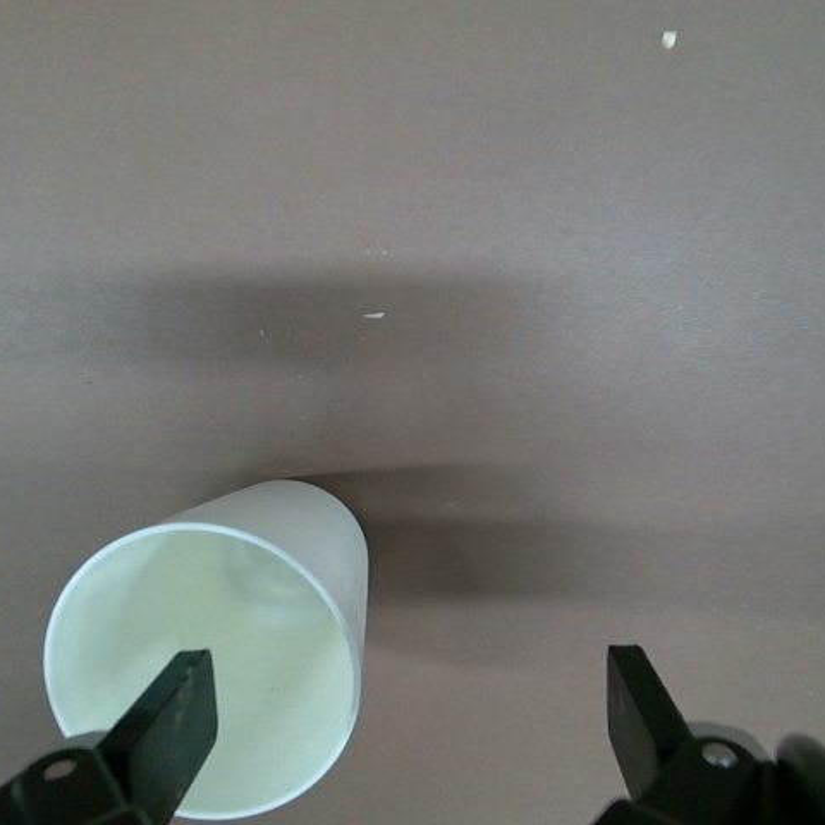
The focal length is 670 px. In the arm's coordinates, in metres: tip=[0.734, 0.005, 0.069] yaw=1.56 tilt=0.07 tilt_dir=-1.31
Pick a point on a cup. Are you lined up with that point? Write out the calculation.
Cup: pixel (253, 576)
Spot straight below the gripper: (434, 558)
Error right in the picture ≈ -0.065 m
Error up in the picture ≈ -0.007 m
Picture right, in the arm's axes = (cos(yaw), sin(yaw)) = (cos(1.56), sin(1.56)) = (0.011, 1.000)
Picture up, in the arm's axes = (-sin(yaw), cos(yaw)) = (-1.000, 0.011)
Move = error right × picture right + error up × picture up = -0.065 × (0.011, 1.000) + (-0.007) × (-1.000, 0.011) = (0.006, -0.065) m
New position = tip + move = (0.734, 0.005) + (0.006, -0.065) = (0.740, -0.060) m
Length of the move = √(0.006² + (-0.065)²) = 0.065 m
Lined up (within 0.02 m)? 0.065 ≥ 0.02, so no
